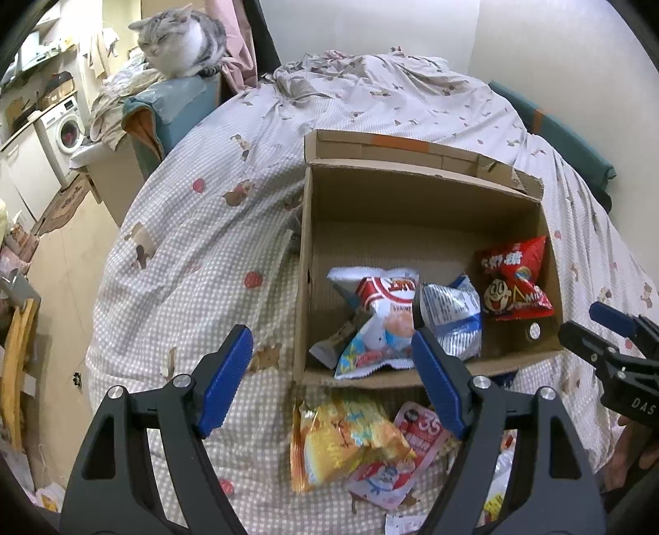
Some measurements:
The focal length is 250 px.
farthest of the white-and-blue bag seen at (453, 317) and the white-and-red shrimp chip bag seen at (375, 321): The white-and-blue bag.
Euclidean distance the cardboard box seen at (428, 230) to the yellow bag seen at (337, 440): 26.6 cm.
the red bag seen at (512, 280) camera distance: 22.3 cm.
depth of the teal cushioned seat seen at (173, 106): 30.8 cm.
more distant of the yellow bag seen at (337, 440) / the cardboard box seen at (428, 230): The cardboard box.
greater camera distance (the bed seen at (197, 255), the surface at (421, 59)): The surface at (421, 59).
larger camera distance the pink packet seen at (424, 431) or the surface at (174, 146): The surface at (174, 146).
